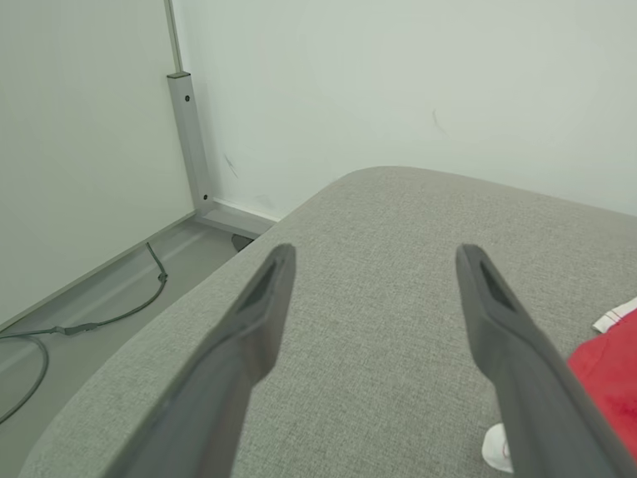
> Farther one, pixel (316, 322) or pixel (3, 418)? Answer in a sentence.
That's pixel (3, 418).
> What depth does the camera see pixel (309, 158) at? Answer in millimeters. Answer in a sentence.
It's about 778 mm away.
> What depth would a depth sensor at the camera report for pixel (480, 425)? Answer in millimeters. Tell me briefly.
Depth: 213 mm.
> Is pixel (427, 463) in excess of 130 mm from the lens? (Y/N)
Y.
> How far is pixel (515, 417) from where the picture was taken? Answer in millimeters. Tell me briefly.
66 mm or so.
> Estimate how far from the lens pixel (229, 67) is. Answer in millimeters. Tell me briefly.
Depth: 766 mm.
